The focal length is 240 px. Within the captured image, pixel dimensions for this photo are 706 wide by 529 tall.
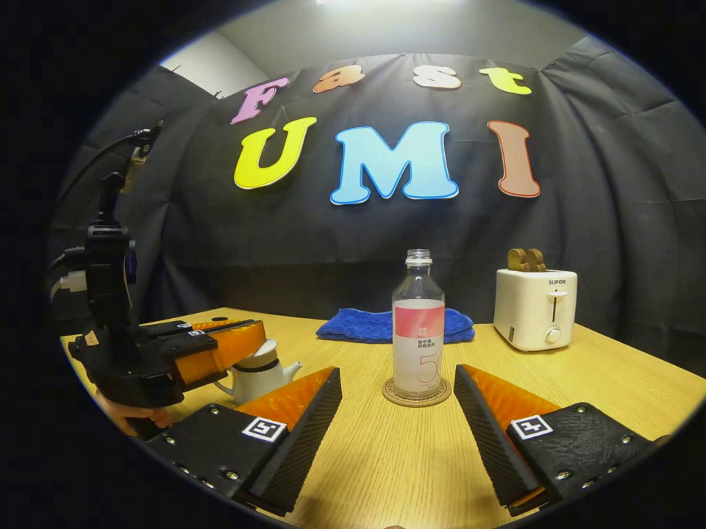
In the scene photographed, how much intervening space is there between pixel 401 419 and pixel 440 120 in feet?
2.783

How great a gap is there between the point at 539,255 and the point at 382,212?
425mm

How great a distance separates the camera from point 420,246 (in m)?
0.606

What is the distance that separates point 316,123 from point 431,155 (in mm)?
454

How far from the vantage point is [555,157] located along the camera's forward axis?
46.6cm

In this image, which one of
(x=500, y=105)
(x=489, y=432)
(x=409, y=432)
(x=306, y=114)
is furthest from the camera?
(x=306, y=114)

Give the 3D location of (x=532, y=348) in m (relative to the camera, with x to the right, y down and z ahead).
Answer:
(0.310, 0.172, 0.300)

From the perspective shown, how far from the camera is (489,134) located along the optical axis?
0.537 meters

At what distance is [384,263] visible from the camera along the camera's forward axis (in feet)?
2.088

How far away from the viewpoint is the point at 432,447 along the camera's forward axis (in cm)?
14.5

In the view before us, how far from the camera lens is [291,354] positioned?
0.423 meters

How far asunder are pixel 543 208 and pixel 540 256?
274 millimetres

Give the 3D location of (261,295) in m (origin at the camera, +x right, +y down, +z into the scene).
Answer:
(-0.322, 0.119, 0.767)

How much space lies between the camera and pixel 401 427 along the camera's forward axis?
7.39 inches

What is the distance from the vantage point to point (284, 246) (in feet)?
2.405

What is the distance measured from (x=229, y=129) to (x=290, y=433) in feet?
4.124

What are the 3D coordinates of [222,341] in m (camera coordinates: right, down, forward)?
(-0.121, 0.075, 0.177)

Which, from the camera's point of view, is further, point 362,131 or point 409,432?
point 362,131

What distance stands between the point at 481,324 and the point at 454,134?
2.145 ft

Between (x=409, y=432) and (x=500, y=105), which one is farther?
(x=500, y=105)

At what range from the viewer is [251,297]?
0.781 meters

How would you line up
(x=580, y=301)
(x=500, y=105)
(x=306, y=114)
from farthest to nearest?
1. (x=306, y=114)
2. (x=500, y=105)
3. (x=580, y=301)

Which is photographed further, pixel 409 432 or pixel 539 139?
pixel 539 139
